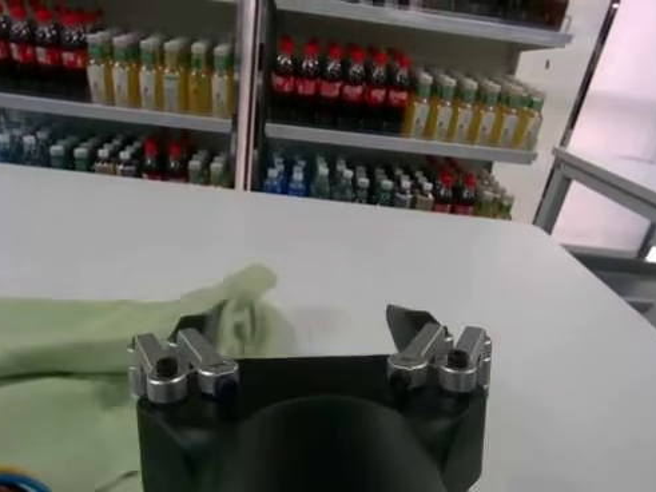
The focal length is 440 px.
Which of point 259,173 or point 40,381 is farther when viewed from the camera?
point 259,173

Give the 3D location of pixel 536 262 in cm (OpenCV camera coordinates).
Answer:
(25.4, 2.0, 54.6)

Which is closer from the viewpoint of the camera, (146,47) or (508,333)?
(508,333)

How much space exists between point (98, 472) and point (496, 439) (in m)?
0.240

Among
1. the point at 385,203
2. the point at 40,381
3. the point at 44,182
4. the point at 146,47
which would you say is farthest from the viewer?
the point at 385,203

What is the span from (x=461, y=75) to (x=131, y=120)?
1047mm

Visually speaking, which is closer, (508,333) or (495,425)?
(495,425)

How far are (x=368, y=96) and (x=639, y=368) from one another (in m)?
1.127

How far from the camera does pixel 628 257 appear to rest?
2.327m

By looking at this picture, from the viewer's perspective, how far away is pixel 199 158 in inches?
56.63

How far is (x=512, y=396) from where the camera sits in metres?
0.329

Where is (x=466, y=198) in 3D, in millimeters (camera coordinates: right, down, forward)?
(460, -157, 1487)

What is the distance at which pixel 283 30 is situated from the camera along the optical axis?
1.490m

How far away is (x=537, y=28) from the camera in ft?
4.329

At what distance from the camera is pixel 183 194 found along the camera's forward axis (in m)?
0.576

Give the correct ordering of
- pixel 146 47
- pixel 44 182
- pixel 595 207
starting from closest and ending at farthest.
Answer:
pixel 44 182, pixel 146 47, pixel 595 207

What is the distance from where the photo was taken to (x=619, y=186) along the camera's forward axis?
41.74 inches

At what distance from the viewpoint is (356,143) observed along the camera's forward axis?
1.378 meters

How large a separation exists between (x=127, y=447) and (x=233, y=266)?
0.212m

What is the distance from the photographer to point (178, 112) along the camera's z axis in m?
1.330

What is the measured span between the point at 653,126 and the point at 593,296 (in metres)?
2.057

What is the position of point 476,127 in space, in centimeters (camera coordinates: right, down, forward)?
(46.5, -37.1, 141.0)

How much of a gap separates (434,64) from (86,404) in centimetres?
161.6
